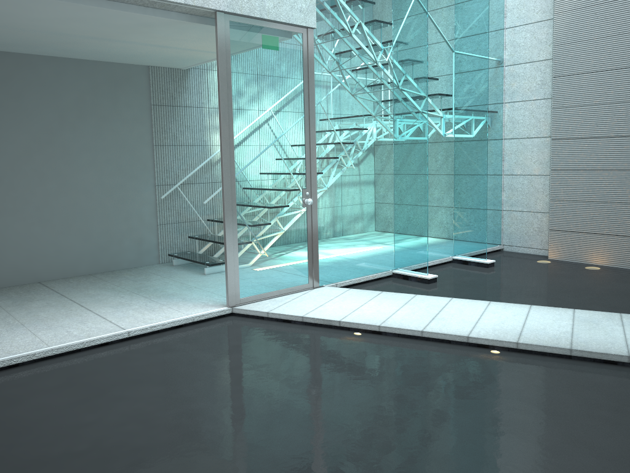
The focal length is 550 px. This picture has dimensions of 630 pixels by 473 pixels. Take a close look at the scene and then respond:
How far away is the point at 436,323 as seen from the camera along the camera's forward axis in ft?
11.2

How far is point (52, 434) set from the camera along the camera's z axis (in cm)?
224

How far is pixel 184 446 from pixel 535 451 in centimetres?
133

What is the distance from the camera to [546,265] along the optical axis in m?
5.41

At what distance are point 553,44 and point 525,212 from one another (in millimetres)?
1784

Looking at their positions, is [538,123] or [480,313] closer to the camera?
[480,313]

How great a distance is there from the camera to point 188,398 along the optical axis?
8.38 ft

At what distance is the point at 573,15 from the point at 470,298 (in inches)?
122

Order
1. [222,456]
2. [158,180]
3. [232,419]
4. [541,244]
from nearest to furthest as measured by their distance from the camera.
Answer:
1. [222,456]
2. [232,419]
3. [158,180]
4. [541,244]

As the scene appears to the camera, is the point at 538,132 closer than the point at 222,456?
No

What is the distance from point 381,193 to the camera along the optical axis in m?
4.88

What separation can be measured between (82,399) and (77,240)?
9.31ft

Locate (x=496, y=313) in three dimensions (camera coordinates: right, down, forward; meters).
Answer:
(1.20, 0.63, 3.59)

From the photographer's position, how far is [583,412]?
7.61ft

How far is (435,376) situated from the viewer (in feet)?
8.98

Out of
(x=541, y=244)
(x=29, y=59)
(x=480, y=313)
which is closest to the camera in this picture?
(x=480, y=313)

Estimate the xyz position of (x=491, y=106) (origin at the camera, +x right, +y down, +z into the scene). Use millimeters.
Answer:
(1930, -1218, 5970)

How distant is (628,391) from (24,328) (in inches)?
136

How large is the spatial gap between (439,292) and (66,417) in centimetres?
293

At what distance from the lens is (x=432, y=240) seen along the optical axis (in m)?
5.43

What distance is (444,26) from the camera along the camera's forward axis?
17.5ft

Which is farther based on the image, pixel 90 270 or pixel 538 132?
pixel 538 132

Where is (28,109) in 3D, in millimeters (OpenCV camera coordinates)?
(-2494, -942, 4748)
